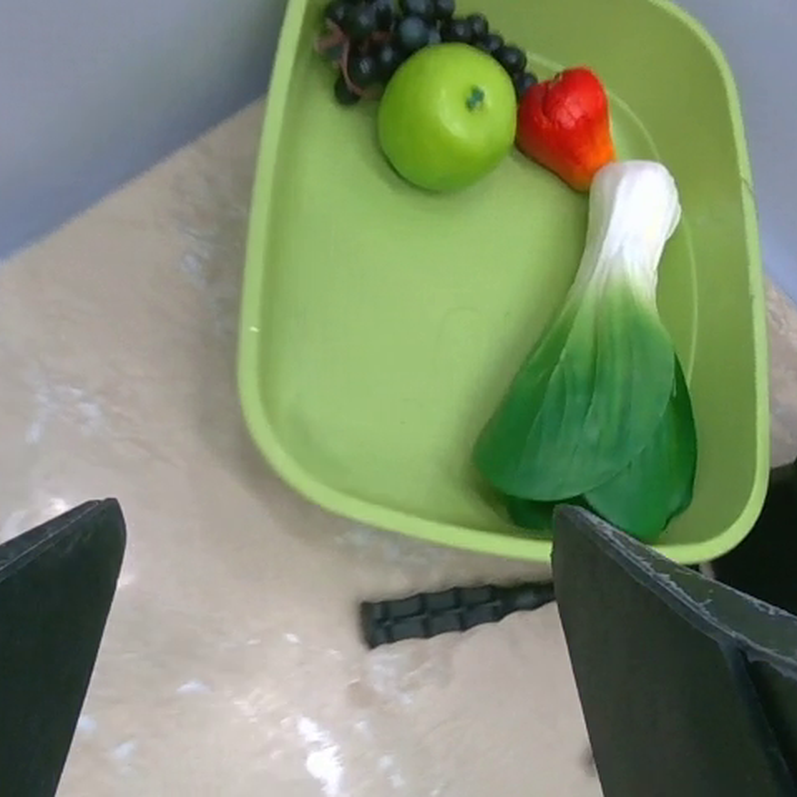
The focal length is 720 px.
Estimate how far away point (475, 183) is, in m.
0.423
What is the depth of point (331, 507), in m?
0.293
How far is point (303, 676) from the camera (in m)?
0.347
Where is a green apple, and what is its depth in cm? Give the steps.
Pixel: (445, 120)
Opposite edges: (395, 169), (499, 64)
Size in pixels = sqrt((499 - 395)**2 + (169 - 64)**2) = 148 px
Physical size ~ 8.0 cm
Distance = focal length * physical size / size in pixels = 720 * 8.0 / 148 = 38.9 cm
